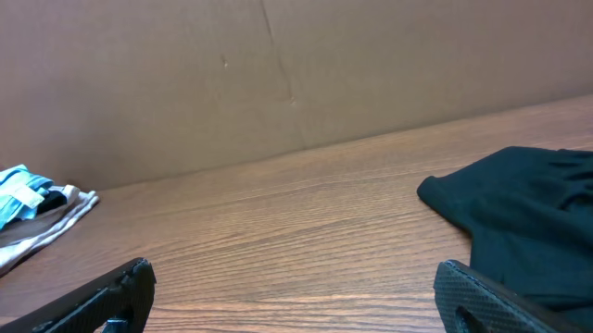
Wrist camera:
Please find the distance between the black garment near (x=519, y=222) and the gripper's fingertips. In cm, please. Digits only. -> 30.4
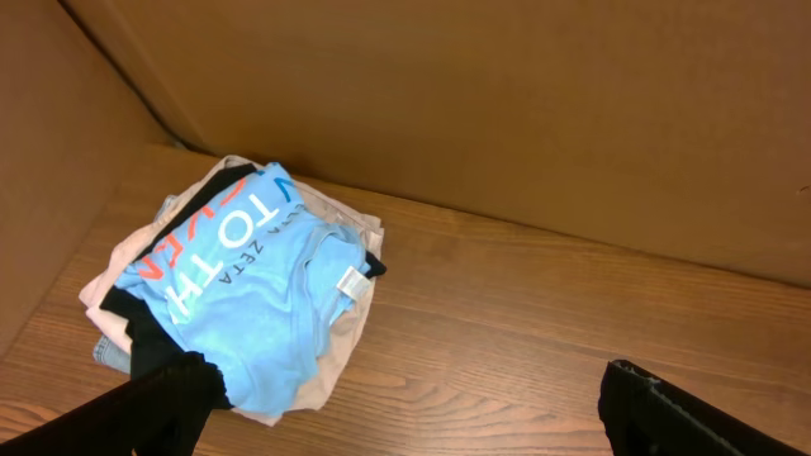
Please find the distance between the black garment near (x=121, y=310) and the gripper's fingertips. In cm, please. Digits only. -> 43.8
